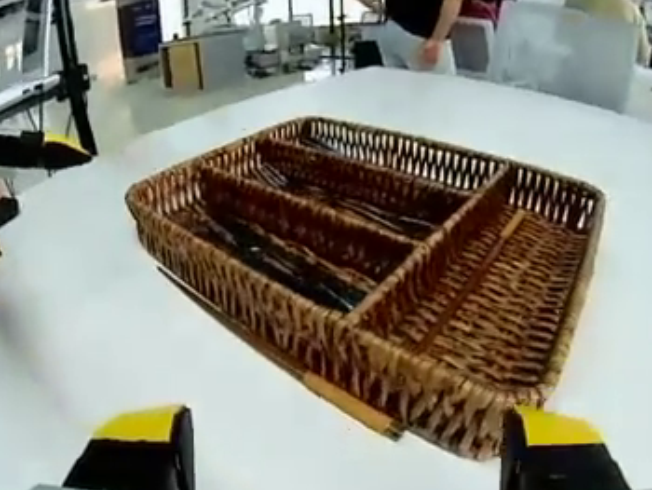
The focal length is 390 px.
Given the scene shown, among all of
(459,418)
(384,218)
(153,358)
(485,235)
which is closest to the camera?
(459,418)

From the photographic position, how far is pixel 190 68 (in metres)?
4.475

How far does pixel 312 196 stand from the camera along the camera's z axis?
0.383 metres

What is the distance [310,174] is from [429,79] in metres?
0.709

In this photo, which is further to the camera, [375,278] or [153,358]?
[375,278]

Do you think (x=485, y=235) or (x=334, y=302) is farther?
(x=485, y=235)

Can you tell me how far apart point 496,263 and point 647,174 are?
0.400 metres

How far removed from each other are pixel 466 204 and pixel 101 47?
6141 mm

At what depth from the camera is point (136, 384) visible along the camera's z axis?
211mm

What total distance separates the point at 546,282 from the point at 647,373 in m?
0.104

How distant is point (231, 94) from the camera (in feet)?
13.836

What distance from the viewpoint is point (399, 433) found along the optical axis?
0.576 ft

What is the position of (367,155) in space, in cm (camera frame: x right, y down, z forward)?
(4.7, -10.1, 43.8)

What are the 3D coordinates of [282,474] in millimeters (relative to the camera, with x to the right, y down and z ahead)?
(-22, 109, 165)

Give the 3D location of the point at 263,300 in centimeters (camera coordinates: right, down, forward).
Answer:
(-3.4, 3.1, 21.5)

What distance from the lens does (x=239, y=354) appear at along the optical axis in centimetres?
23.1

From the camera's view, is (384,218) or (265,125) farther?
(265,125)

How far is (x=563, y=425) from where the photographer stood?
7.8 cm

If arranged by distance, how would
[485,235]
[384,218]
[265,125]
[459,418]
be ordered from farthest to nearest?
[265,125], [384,218], [485,235], [459,418]

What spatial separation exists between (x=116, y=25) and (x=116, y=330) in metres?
6.197

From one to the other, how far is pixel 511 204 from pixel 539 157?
7.48 inches

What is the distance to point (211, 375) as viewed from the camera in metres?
0.217

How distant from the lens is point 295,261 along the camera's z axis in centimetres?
29.5
